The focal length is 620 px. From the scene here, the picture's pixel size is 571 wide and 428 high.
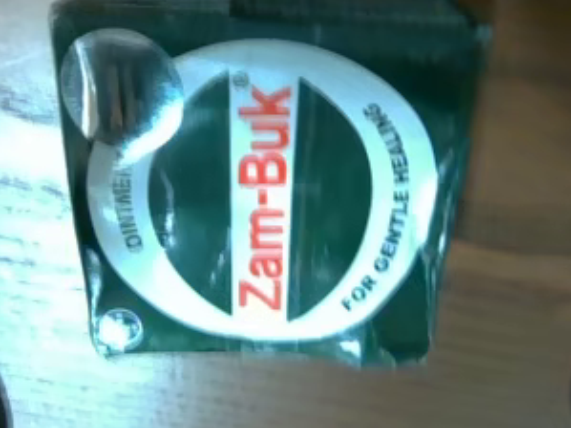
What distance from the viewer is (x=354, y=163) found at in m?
0.094

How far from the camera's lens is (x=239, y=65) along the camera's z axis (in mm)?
85

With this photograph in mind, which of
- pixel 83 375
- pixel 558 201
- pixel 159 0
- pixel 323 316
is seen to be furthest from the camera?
pixel 83 375

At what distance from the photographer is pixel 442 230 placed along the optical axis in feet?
0.333

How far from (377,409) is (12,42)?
12.0 centimetres

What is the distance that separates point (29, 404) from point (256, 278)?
0.087m

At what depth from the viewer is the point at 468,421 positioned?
0.165 m

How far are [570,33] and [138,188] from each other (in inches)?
3.20

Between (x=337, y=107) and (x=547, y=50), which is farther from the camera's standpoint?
(x=547, y=50)

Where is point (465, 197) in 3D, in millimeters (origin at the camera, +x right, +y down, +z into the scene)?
(37, -4, 129)

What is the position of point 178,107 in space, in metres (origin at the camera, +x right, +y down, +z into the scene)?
(-0.015, -0.015, 0.088)

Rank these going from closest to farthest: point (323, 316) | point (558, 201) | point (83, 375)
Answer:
point (323, 316) < point (558, 201) < point (83, 375)

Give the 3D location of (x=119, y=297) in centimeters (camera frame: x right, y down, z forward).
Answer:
(-2.8, 1.4, 10.5)

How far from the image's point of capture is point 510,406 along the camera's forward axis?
16.2 centimetres

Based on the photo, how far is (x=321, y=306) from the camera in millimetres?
107

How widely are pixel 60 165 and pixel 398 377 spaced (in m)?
0.094

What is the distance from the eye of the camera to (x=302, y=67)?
8.6 centimetres

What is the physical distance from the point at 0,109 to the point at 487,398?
0.434ft

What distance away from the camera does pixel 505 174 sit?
12.6cm

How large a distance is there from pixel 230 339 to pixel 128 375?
0.177ft

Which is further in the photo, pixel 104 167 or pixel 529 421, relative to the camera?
pixel 529 421

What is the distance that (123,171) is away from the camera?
0.093 meters

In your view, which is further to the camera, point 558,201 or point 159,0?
point 558,201
